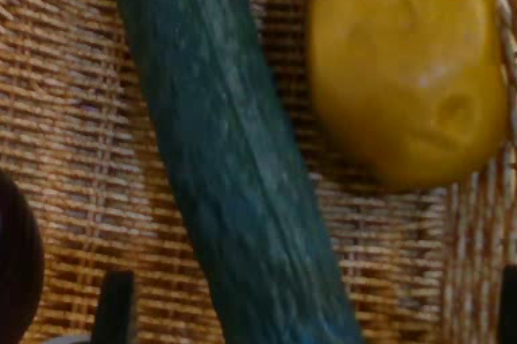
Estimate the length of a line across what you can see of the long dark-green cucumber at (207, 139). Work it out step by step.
Actual span ≈ 3.8 cm
Edge pixels: (161, 156), (286, 113)
Apparent span = √((286 − 161)² + (156 − 113)²) = 132 px
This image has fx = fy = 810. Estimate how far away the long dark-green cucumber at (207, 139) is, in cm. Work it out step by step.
Distance = focal length × actual span / apparent span = 810 × 3.8 / 132 = 23.3 cm
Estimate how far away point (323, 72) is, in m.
0.231
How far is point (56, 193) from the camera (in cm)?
27.4
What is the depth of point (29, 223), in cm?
22.6
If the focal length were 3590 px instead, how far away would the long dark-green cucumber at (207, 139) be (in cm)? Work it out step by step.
Distance = focal length × actual span / apparent span = 3590 × 3.8 / 132 = 103.3 cm
